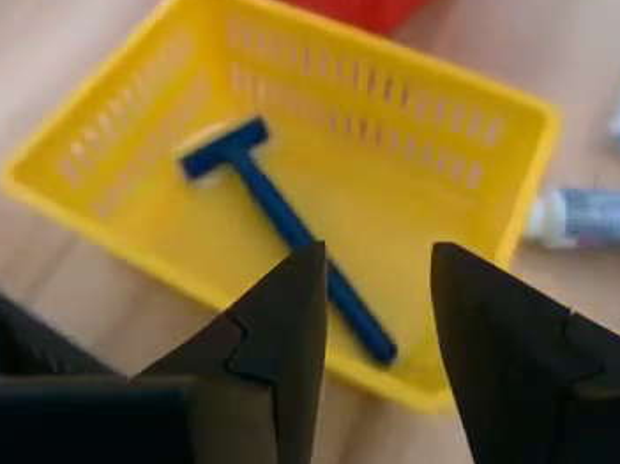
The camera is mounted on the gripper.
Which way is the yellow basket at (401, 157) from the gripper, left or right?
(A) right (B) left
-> A
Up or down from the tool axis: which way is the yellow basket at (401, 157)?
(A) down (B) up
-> A
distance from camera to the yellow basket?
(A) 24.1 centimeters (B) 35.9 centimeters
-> A
